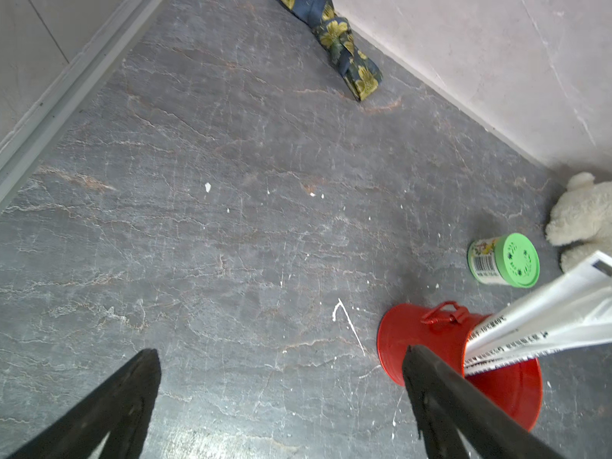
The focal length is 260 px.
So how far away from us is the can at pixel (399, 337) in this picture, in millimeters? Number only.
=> 303
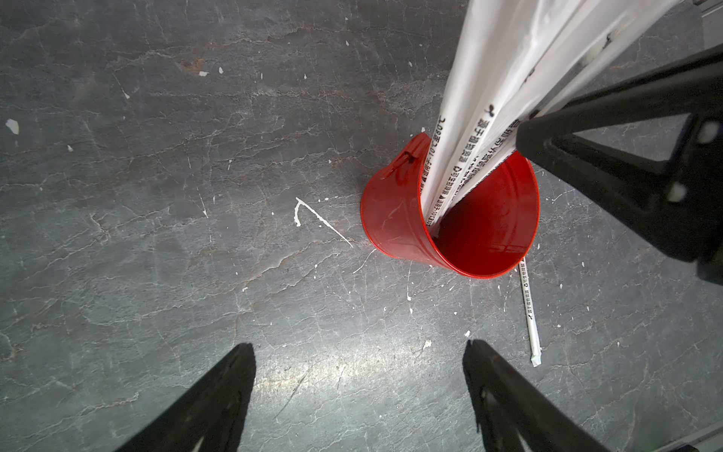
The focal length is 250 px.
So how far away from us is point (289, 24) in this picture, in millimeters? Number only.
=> 243
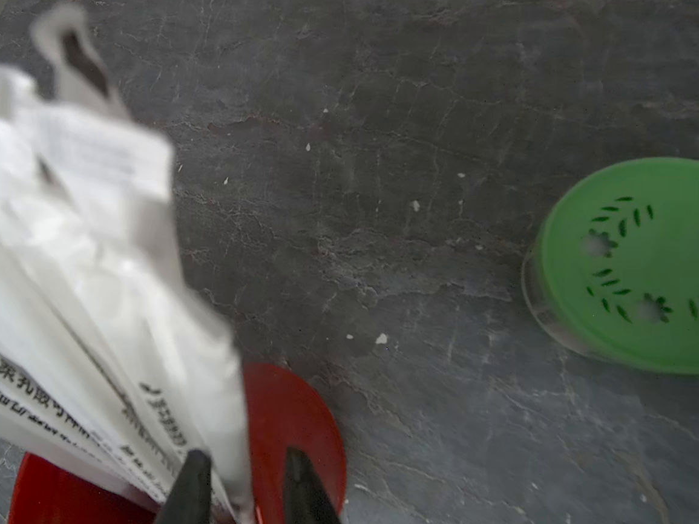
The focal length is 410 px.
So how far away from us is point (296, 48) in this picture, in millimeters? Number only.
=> 262
